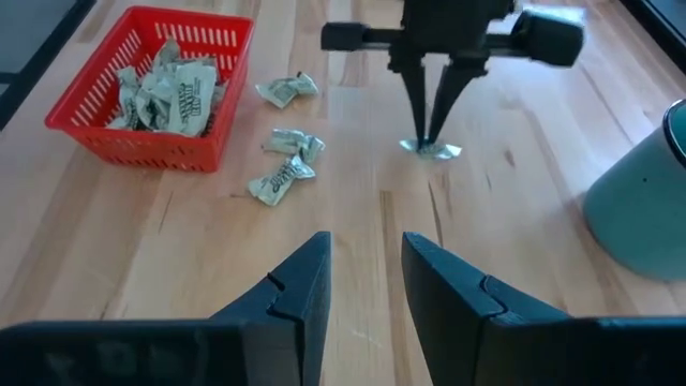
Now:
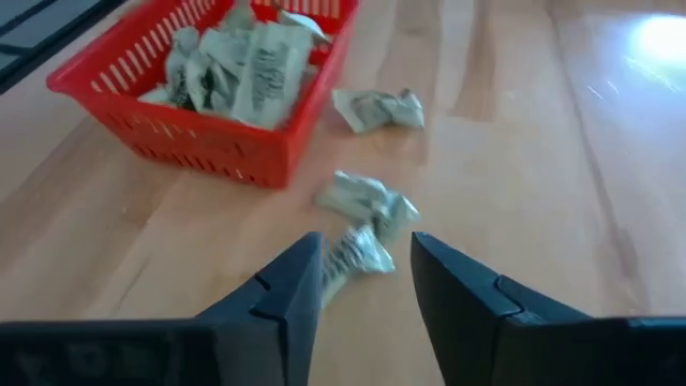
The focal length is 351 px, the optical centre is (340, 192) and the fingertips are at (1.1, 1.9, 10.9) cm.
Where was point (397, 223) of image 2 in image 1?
[312, 152]
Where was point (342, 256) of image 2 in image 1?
[285, 172]
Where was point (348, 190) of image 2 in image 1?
[283, 138]
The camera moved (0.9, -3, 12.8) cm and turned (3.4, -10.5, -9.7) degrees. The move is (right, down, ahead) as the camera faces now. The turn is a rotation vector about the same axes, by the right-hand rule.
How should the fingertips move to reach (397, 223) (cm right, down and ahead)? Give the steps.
In image 1: (312, 152)
Lens distortion: small
Without the rotation = (312, 152) rotated by (-3.4, 10.5, 9.7) degrees = (382, 174)
Parallax in y = 174 - 223 = -49 px
Pixels from centre = 174 - 192 = -18 px
Depth = (focal length × move down - pixels from centre × move ahead) / parallax = (351 × (-3) - (-18) × 12.8) / (-49) = (-1053 - (-230.4)) / (-49) = -822.6 / (-49) = 16.8 cm
Right of the camera = (x - centre x) × depth / focal length = (397 - 340) × 16.8 / 351 = 2.7 cm
Down from the camera = (y - centre y) × depth / focal length = (223 - 192) × 16.8 / 351 = 1.5 cm
Offset = (right, down, depth) - fingertips = (2.7, 1.5, 16.8) - (1.1, 1.9, 10.9) = (1.6, -0.4, 5.9) cm
Would the fingertips close on that exact spot? no
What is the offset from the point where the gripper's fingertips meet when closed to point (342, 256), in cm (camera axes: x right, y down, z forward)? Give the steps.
In image 1: (285, 172)
Lens distortion: small
Without the rotation = (285, 172) rotated by (-3.4, 10.5, 9.7) degrees = (352, 189)
Parallax in y = 189 - 256 = -67 px
Pixels from centre = 189 - 192 = -3 px
Depth = (focal length × move down - pixels from centre × move ahead) / parallax = (351 × (-3) - (-3) × 12.8) / (-67) = (-1053 - (-38.4)) / (-67) = -1014.6 / (-67) = 15.1 cm
Right of the camera = (x - centre x) × depth / focal length = (342 - 340) × 15.1 / 351 = 0.1 cm
Down from the camera = (y - centre y) × depth / focal length = (256 - 192) × 15.1 / 351 = 2.8 cm
Offset = (right, down, depth) - fingertips = (0.1, 2.8, 15.1) - (1.1, 1.9, 10.9) = (-1.0, 0.9, 4.2) cm
Would the fingertips close on that exact spot? no
